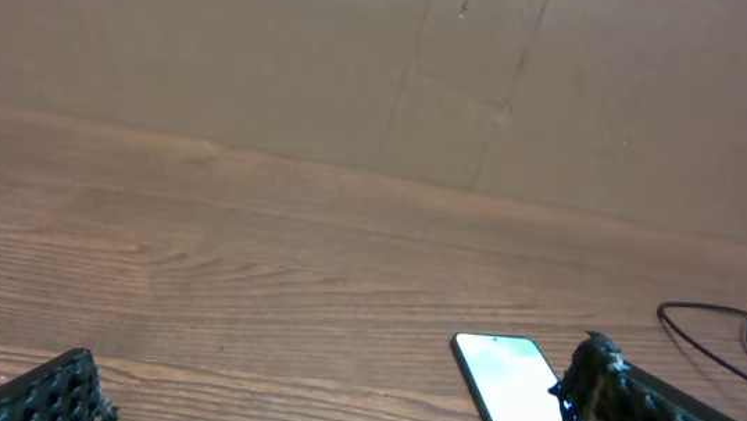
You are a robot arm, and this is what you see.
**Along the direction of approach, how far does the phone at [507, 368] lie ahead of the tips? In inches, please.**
7.3in.

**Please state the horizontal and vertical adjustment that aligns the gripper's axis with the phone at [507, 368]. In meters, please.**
You'd move 0.140m to the right and 0.185m down.

